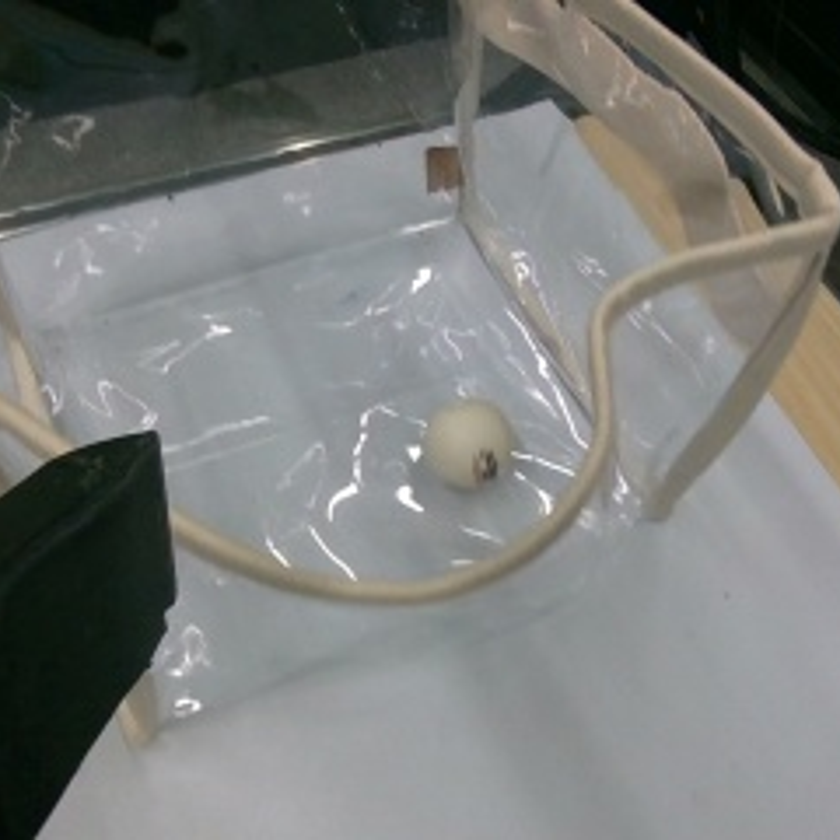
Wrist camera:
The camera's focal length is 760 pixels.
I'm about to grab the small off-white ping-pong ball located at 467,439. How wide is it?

1.6 inches

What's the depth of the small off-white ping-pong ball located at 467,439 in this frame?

13.6 inches

